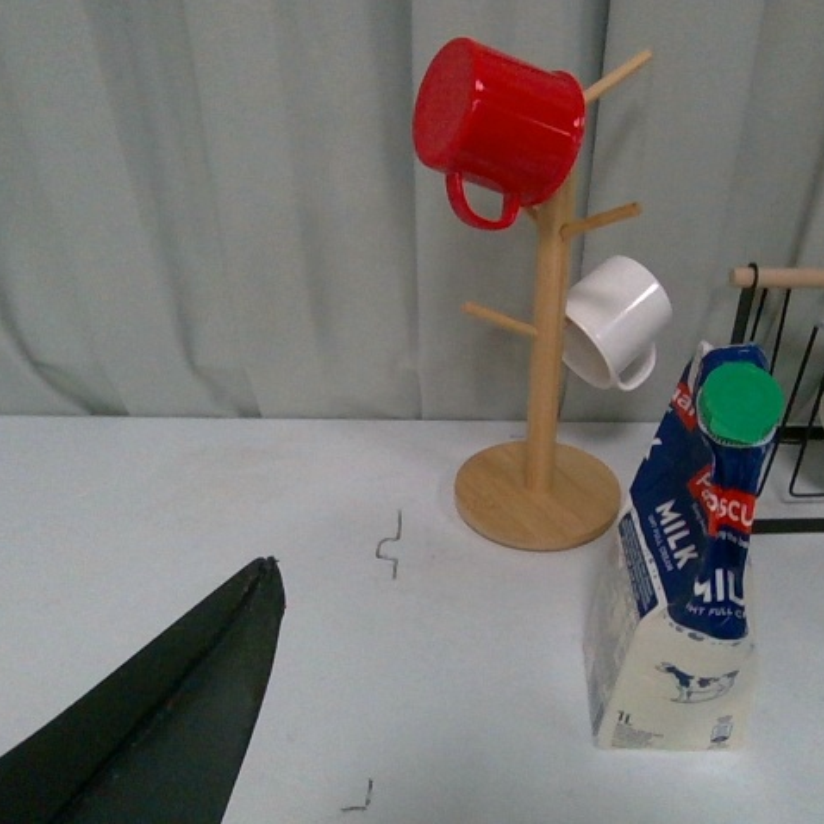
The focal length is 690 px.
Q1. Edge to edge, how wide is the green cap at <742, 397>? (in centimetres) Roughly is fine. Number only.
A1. 3

